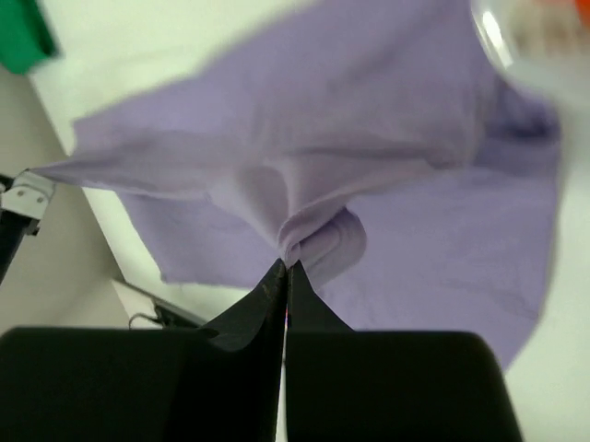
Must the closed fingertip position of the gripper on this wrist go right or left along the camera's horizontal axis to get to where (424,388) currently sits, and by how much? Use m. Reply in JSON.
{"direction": "right", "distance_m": 0.016}

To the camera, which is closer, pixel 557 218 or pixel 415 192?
pixel 557 218

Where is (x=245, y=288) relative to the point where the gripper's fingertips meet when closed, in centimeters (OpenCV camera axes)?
(-8.0, 8.6, 39.0)

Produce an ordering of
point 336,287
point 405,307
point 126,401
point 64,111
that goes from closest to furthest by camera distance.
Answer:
1. point 126,401
2. point 405,307
3. point 336,287
4. point 64,111

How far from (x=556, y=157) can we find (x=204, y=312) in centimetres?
60.3

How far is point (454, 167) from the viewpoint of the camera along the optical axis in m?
0.267

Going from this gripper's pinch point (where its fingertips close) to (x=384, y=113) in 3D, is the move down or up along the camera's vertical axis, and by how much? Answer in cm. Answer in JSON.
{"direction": "up", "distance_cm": 10.1}

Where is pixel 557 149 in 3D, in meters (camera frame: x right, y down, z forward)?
(0.160, -0.043, 0.226)

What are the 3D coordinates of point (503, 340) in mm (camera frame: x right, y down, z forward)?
(175, 106, 312)

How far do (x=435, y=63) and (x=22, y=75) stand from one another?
81.6cm

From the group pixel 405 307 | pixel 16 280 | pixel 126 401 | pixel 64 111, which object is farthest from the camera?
pixel 16 280

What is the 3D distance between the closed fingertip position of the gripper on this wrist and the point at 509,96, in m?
0.185

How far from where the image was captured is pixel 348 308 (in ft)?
1.368

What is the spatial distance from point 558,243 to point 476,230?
0.054 meters

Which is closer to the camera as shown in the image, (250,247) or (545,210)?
(545,210)

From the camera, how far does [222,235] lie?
0.508 metres

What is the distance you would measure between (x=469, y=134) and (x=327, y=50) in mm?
128

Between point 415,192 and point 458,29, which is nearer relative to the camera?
point 458,29

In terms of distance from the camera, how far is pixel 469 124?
24.8 cm

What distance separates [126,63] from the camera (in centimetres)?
46.2

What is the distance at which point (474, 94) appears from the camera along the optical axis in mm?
238

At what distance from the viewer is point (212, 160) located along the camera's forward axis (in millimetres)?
414

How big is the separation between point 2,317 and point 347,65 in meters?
0.863

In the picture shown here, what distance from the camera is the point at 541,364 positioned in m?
0.301

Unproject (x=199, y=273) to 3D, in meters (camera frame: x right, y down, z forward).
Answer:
(-0.174, 0.092, 0.607)

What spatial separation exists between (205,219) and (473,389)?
0.511 meters

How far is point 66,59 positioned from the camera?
55.2cm
